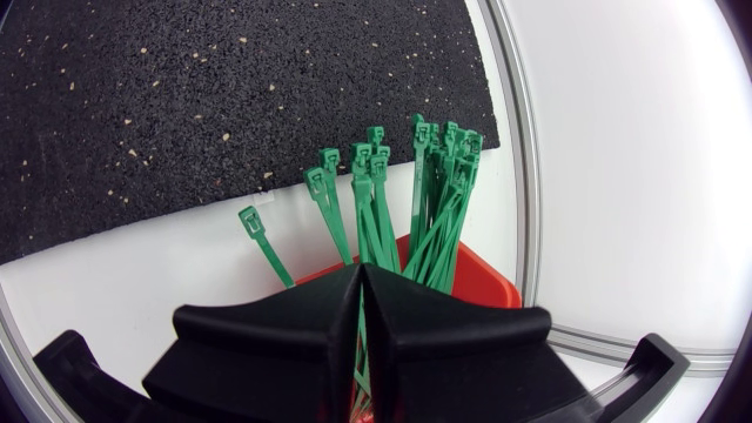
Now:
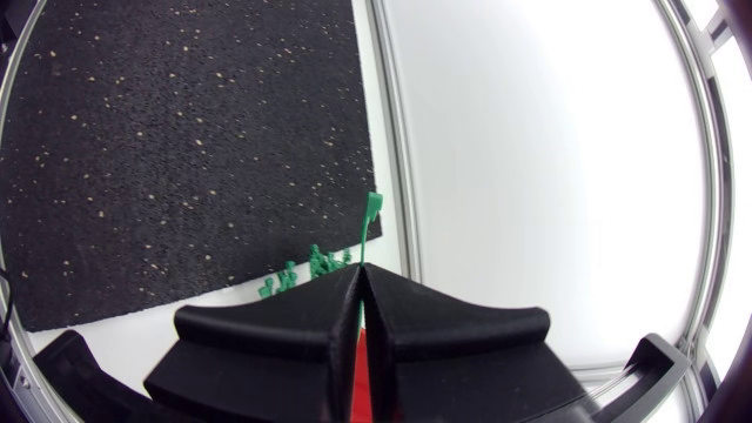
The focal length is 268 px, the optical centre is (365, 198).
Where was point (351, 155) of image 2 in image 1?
[453, 34]
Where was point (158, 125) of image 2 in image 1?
out of view
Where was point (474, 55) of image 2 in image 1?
out of view
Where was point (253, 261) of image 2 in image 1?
[307, 147]
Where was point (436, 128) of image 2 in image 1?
[546, 23]
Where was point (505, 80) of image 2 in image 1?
out of view
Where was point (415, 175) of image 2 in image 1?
[528, 79]
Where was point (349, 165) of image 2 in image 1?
[452, 44]
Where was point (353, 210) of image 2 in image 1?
[460, 101]
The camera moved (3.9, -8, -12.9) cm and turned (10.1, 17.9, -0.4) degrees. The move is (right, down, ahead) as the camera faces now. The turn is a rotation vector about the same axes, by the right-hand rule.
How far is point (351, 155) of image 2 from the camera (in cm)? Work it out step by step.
In image 1: (453, 34)
Lens distortion: too large to triangulate
Estimated depth ≈ 46.3 cm
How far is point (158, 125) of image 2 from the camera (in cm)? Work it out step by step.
In image 1: out of view, so can't triangulate
Estimated depth ≈ 20.9 cm
